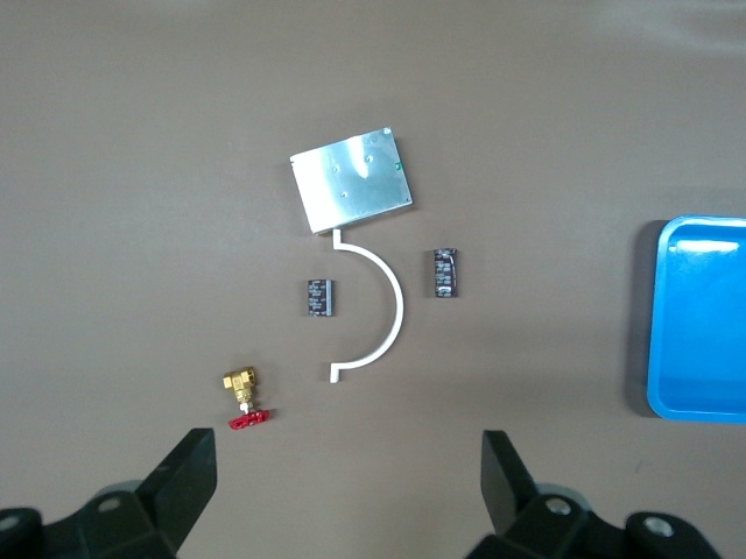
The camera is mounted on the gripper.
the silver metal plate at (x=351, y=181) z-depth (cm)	55.7
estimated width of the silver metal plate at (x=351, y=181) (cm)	12.9
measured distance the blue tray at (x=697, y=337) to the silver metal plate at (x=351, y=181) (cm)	50.5
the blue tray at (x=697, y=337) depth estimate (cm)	60.1
